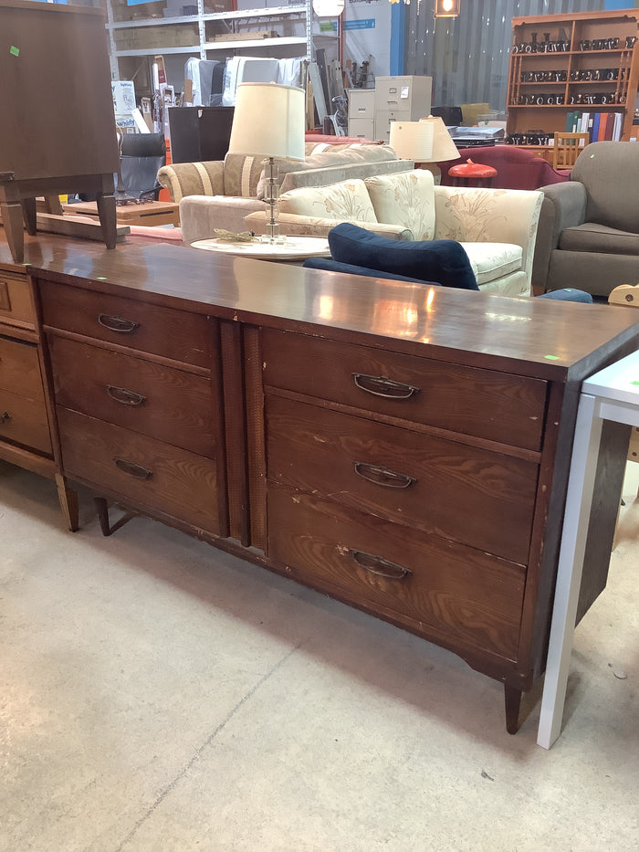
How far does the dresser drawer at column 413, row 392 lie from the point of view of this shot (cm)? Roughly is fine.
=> About 252 centimeters
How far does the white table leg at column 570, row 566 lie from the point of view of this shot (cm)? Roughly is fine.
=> About 250 centimeters
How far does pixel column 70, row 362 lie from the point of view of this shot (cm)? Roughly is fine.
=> About 319 centimeters
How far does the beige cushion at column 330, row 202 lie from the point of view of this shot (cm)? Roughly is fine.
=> About 485 centimeters
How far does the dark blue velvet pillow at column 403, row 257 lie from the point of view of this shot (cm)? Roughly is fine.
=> About 307 centimeters
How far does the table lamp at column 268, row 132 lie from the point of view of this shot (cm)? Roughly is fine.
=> About 385 centimeters
